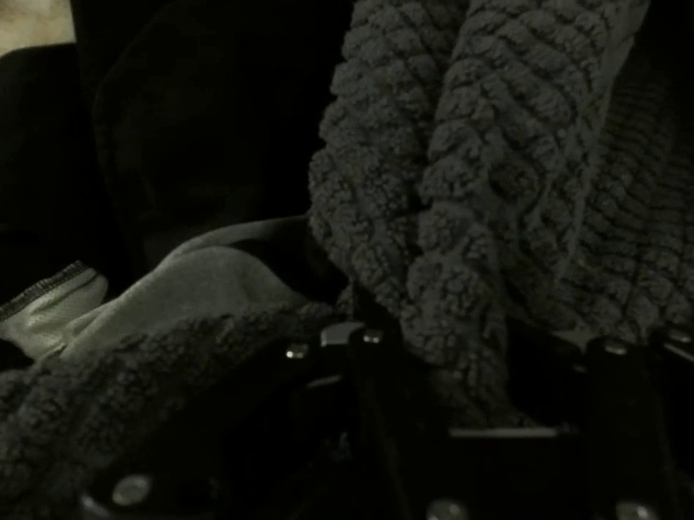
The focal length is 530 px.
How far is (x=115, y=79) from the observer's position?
22.2 centimetres

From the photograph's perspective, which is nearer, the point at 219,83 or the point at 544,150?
the point at 544,150

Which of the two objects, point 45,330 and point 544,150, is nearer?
point 544,150

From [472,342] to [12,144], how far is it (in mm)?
224

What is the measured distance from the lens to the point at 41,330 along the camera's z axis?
24.6cm

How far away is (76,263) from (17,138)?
63 mm

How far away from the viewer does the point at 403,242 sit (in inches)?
5.52

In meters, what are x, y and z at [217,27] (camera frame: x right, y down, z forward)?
(-0.055, -0.099, 0.223)

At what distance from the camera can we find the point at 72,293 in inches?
9.79

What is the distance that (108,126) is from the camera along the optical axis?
0.739 ft

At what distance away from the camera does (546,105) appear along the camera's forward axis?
13.6 cm

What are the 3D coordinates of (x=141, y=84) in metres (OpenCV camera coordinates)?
(-0.087, -0.075, 0.220)

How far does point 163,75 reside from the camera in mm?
220

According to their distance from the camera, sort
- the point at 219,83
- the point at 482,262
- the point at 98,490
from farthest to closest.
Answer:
the point at 219,83 → the point at 482,262 → the point at 98,490

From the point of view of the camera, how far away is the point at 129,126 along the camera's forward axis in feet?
0.730

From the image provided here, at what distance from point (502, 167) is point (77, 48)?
19.8cm

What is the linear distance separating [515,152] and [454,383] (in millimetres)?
60

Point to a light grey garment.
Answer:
(207, 278)
